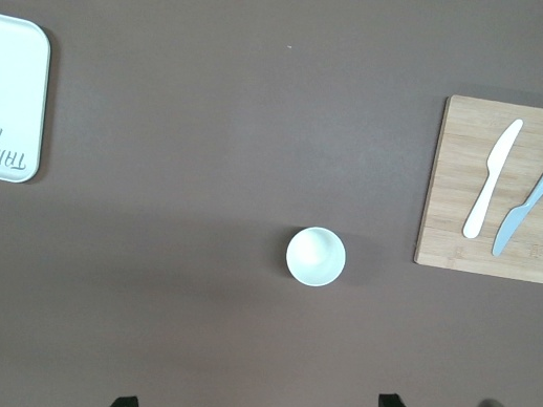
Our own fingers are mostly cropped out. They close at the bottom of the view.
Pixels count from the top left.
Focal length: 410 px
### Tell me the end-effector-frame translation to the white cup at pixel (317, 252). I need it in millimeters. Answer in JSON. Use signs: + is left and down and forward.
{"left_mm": -61, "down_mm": -12, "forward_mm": 429}

